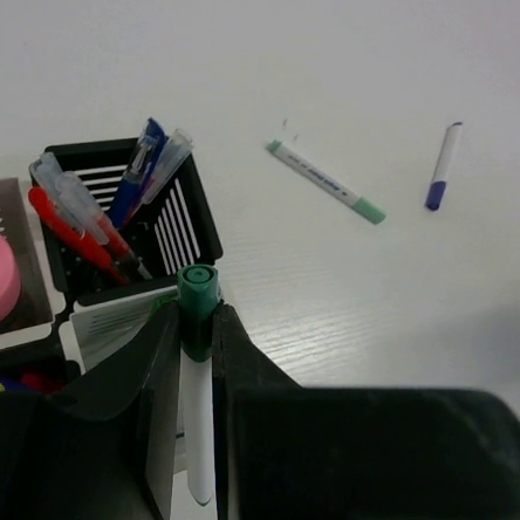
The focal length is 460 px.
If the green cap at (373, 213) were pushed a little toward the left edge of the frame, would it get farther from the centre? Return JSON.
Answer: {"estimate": "no"}
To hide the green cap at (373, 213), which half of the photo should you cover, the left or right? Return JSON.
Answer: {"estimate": "right"}
